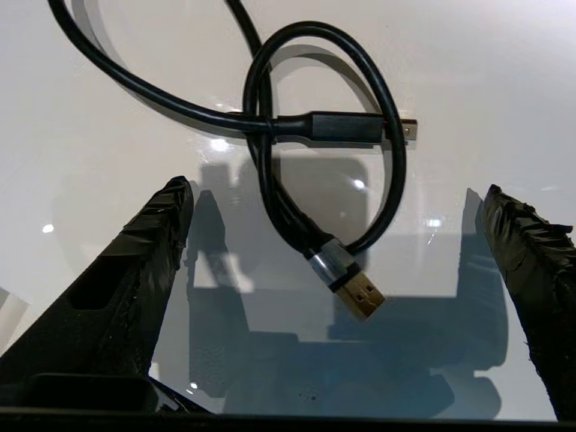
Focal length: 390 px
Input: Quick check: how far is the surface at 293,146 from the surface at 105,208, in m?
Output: 0.069m
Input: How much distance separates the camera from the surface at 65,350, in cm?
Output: 6.6cm
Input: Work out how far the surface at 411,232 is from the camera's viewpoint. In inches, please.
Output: 5.2in
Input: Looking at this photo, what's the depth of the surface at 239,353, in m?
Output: 0.136m
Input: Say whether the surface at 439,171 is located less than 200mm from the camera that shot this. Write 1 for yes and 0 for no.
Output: 1
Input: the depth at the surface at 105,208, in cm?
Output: 13.7cm
